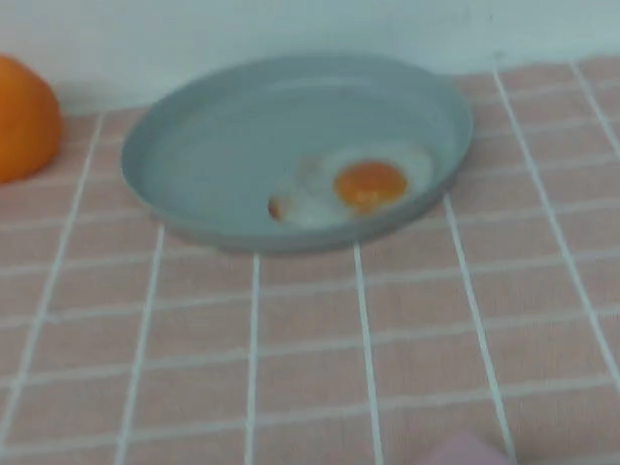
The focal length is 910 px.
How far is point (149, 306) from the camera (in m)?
0.409
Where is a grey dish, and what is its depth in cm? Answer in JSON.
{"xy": [270, 112], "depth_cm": 53.2}
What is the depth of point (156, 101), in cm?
56.2
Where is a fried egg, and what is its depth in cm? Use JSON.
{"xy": [350, 182], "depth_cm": 45.7}
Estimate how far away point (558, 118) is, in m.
0.507
